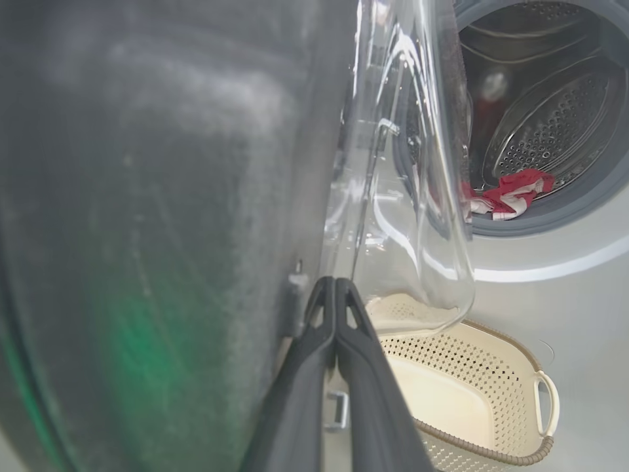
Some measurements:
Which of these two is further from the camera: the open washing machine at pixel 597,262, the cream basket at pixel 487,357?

the cream basket

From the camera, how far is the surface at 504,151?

approx. 0.429m

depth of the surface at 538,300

approx. 0.461m

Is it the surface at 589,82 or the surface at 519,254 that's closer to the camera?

the surface at 589,82

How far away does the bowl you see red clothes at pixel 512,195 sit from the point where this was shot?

approx. 0.443m

